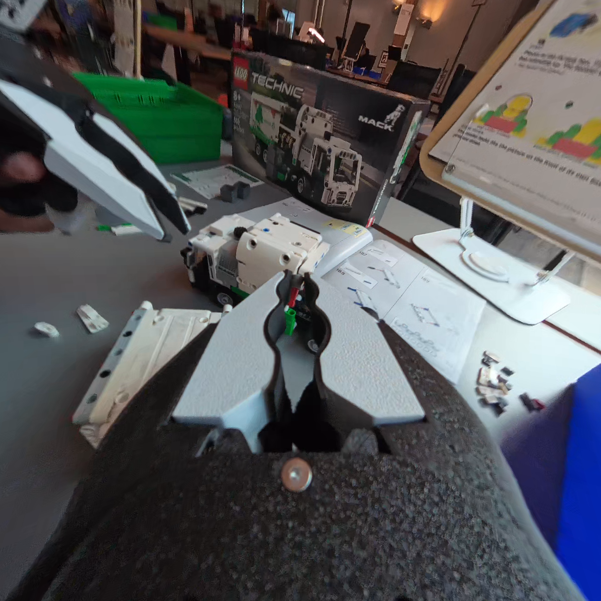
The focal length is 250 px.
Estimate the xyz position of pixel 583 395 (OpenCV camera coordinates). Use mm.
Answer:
(285, 96, 255)

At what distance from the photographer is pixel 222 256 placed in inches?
9.31

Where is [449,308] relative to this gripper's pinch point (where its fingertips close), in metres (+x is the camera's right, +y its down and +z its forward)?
(0.202, 0.026, 0.188)

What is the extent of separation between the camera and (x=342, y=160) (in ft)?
1.346

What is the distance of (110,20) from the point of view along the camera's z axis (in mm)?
1019

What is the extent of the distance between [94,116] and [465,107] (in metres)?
0.441

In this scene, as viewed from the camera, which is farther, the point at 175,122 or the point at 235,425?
the point at 175,122

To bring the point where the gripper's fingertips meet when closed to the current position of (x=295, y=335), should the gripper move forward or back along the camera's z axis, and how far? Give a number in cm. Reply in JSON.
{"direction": "forward", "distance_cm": 11.9}

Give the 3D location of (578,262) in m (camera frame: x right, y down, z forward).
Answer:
(2.500, -0.339, 2.269)

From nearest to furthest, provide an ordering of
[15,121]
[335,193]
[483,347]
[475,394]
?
[15,121] → [475,394] → [483,347] → [335,193]

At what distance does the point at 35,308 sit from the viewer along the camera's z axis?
0.242m

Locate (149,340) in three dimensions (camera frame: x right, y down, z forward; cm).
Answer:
(-10.4, 2.8, 17.4)

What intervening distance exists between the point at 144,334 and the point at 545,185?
0.435 m

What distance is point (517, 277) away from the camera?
418 mm

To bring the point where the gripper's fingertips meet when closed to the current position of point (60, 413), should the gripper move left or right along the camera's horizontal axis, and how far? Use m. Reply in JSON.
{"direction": "left", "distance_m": 0.176}

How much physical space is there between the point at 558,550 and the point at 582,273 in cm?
301.6

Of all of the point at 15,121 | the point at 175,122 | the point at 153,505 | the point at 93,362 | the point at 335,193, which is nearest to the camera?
the point at 153,505

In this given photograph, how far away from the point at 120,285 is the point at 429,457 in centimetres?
32.4

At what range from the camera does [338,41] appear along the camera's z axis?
469.7cm

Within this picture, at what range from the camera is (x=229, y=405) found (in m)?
0.066

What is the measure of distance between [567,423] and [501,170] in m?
0.293

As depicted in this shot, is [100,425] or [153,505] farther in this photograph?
[100,425]

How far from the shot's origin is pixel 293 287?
160mm

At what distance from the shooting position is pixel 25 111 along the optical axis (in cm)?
12.8

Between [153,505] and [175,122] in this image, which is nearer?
[153,505]

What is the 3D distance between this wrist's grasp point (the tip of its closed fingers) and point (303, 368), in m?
0.123

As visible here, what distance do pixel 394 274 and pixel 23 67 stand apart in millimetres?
382
